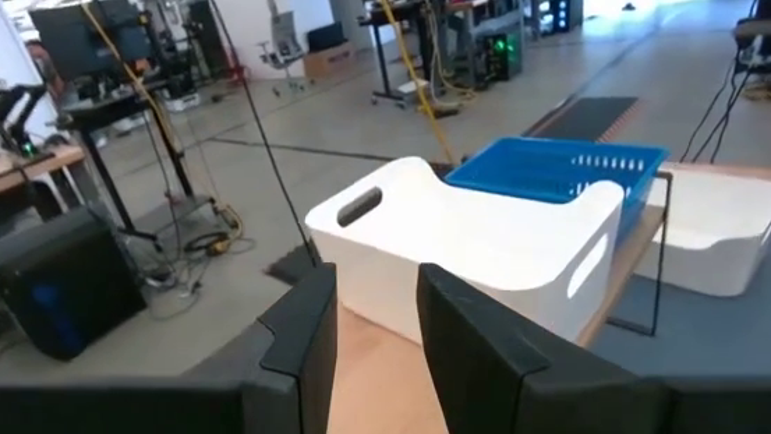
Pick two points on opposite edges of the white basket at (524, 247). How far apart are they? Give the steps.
Physical size ≈ 20.6 cm
Edges: (313, 236), (609, 274)
Size in the image = √((609 - 313)² + (274 - 236)²) = 298 px
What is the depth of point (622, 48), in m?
4.375
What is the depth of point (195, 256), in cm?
273.8
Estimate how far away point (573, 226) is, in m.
0.279
